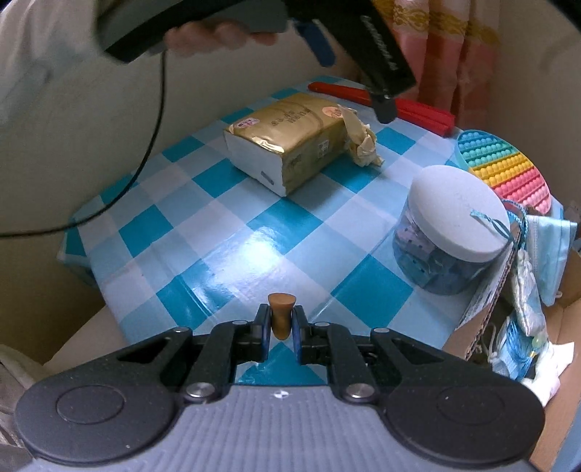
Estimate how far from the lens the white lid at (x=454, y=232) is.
0.170 m
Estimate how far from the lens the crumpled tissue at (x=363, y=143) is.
0.286 m
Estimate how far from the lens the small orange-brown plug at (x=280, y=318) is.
0.132 m
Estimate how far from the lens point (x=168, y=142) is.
0.375 m
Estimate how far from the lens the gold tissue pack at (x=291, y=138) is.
0.256 m
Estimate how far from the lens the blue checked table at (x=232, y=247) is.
0.260 m
